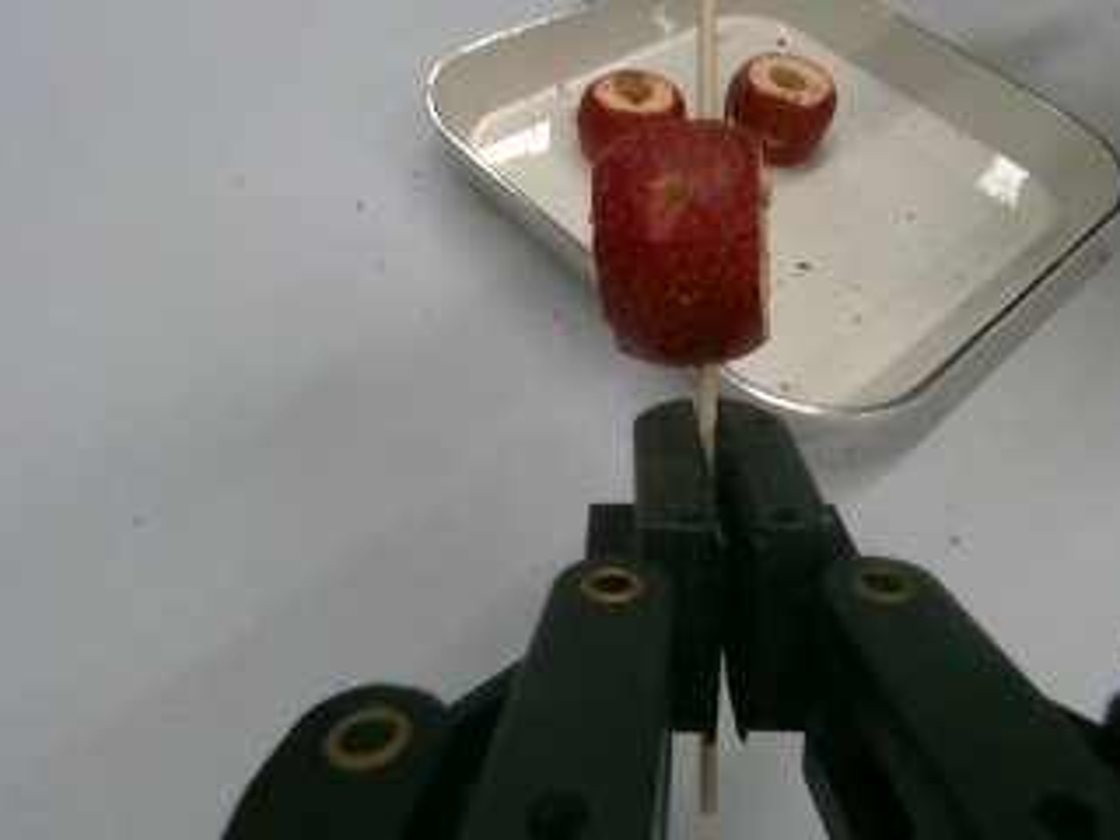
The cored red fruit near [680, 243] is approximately 1.8 centimetres in width.
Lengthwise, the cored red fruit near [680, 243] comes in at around 2.5 centimetres.
